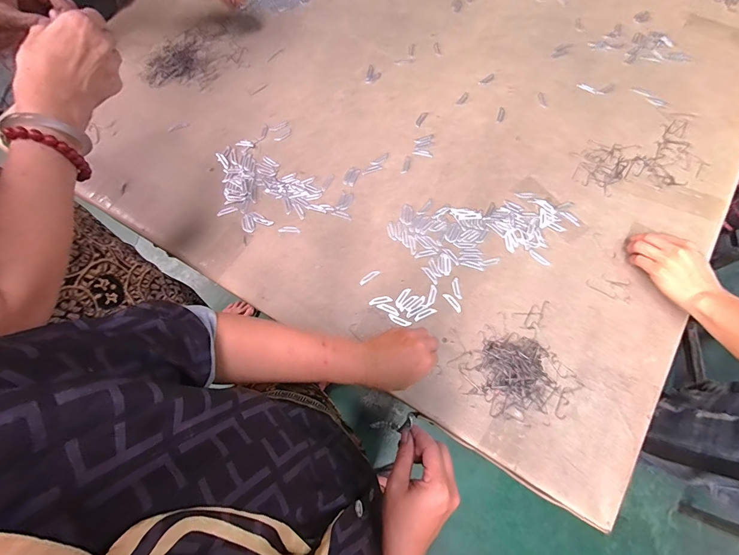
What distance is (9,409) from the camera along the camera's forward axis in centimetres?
16.6

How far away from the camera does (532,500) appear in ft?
3.864

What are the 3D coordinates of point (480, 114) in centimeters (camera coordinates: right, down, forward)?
(20.7, -30.3, 66.9)

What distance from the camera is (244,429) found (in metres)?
0.281

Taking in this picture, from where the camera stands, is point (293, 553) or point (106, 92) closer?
point (293, 553)

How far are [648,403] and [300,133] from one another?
2.298ft

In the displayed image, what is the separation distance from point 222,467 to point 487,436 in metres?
0.373

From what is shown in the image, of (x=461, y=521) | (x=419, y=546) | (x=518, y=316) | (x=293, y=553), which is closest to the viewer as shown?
(x=293, y=553)

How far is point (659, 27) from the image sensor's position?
0.724 meters

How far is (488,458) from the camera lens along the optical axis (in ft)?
1.604

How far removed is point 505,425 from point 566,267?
0.858 feet

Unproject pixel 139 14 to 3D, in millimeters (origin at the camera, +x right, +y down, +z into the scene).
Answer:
(-517, -591, 805)

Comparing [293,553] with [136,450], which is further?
[293,553]

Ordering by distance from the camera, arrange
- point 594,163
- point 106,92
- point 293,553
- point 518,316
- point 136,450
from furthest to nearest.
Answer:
point 594,163, point 518,316, point 106,92, point 293,553, point 136,450

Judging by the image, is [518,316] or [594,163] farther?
[594,163]

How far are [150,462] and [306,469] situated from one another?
0.129 metres

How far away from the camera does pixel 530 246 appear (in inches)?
22.78

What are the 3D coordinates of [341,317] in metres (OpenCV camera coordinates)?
(-0.044, 0.062, 0.552)

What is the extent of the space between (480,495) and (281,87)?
1.306m

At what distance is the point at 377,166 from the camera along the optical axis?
0.640 metres

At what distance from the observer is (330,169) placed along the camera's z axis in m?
0.639

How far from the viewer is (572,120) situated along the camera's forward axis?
651mm

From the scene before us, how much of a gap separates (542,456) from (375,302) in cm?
31.0
